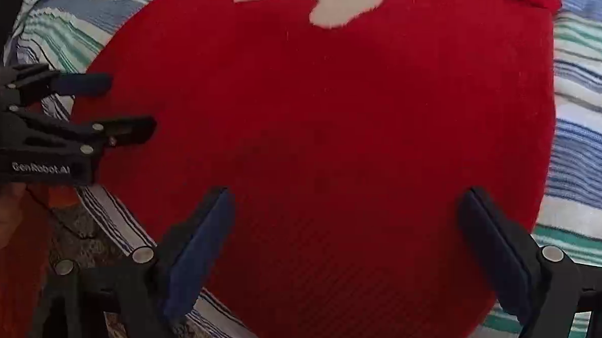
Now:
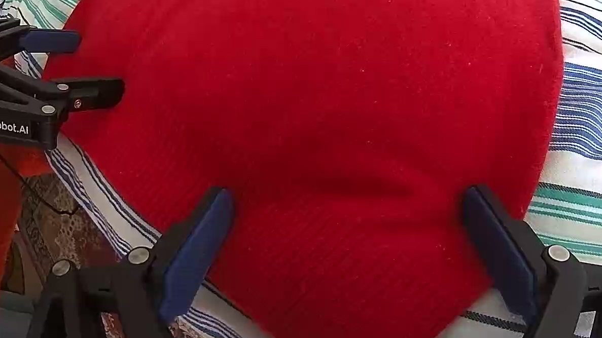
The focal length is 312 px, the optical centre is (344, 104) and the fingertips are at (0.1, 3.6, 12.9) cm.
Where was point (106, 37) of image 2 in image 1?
[133, 87]
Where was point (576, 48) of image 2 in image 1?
[568, 102]
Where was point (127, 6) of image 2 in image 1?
[152, 60]
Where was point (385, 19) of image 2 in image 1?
[393, 86]
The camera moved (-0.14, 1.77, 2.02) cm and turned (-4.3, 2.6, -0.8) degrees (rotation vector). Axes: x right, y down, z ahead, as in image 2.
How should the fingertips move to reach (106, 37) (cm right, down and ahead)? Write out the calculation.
Same point in image 1: (133, 87)
Lens distortion: too large to triangulate
Estimated depth ≈ 15.0 cm
Right of the camera ≈ -14.9 cm
Down from the camera ≈ -4.2 cm
From the fingertips = (right, down, depth) − fingertips = (-14.9, -4.2, 15.0) − (0.1, 3.6, 12.9) = (-15.0, -7.8, 2.1) cm
Between the fingers? no
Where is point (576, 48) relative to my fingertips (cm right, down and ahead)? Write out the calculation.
Same point in image 1: (568, 102)
Lens distortion: too large to triangulate
Estimated depth ≈ 12.8 cm
Right of the camera ≈ 12.1 cm
Down from the camera ≈ -2.9 cm
From the fingertips = (right, down, depth) − fingertips = (12.1, -2.9, 12.8) − (0.1, 3.6, 12.9) = (12.0, -6.5, -0.1) cm
Between the fingers? no
